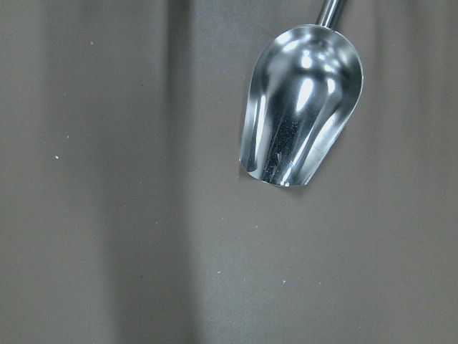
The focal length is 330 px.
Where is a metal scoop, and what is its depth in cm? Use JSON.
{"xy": [305, 87], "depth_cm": 30.1}
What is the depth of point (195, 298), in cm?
33.7
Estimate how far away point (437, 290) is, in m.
0.341
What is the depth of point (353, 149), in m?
0.333
